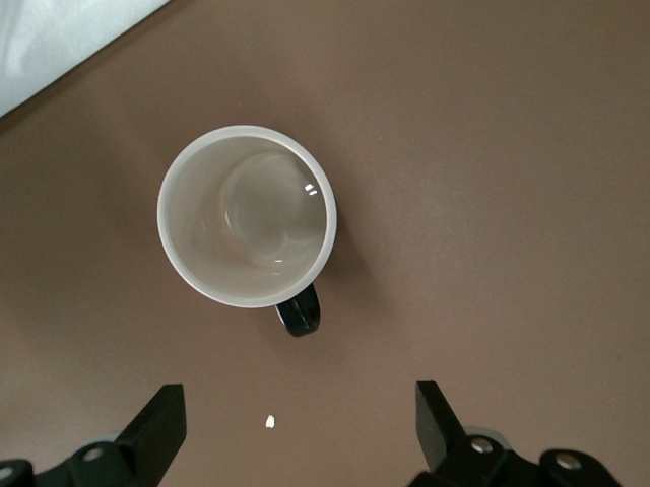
The spot at pixel (342, 228) is at a depth of 28.9 centimeters.
The spot at pixel (50, 17) sits 28.0 centimeters from the camera.
The range from the camera to the spot at pixel (195, 237) is 25.2 centimeters.
The depth of the spot at pixel (164, 315) is 30.5 centimeters.
